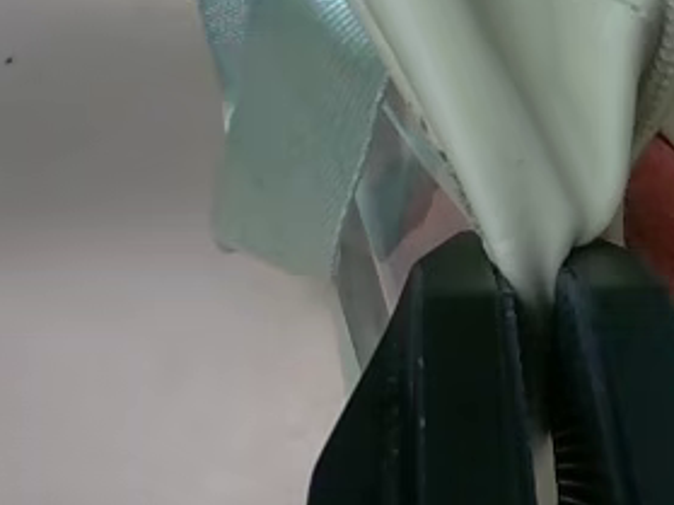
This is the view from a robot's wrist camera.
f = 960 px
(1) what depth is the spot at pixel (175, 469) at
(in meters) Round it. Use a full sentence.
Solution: In camera coordinates, the spot at pixel (175, 469) has a depth of 0.22 meters.
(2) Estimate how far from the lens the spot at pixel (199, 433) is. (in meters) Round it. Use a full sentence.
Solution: The distance between the lens and the spot at pixel (199, 433) is 0.23 meters.
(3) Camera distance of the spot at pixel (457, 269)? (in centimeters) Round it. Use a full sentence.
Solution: In this image, the depth of the spot at pixel (457, 269) is roughly 8 centimeters.
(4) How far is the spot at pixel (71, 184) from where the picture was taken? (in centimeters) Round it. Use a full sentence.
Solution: From the viewpoint of this photo, the spot at pixel (71, 184) is 26 centimeters away.
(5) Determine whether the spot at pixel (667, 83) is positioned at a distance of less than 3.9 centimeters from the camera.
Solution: No.
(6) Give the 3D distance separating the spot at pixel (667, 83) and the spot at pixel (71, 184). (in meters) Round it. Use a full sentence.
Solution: The straight-line distance between the spot at pixel (667, 83) and the spot at pixel (71, 184) is 0.19 meters.
